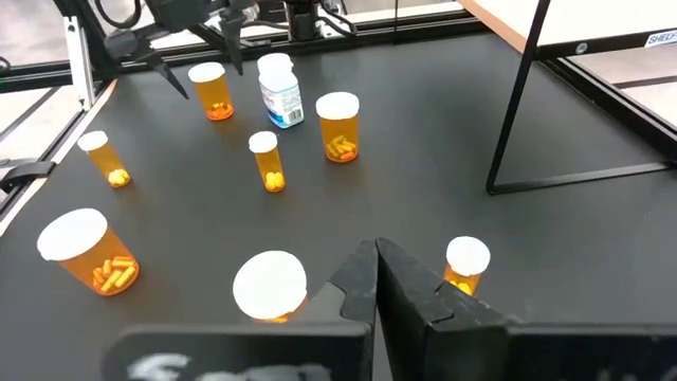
**In this wrist-camera image, is the cap located at column 269, row 284 closer to the camera than the white bottle or farther from it?**
closer

**Based on the photo, is the white bottle too wide to grip with fingers that open to 100 mm?**
no

**which way does the white bottle move in the image to get to the cap located at column 269, row 284, up or down?**
down

**Is the gripper opening of 80 mm wide enough to fit around the cap located at column 269, row 284?**
yes

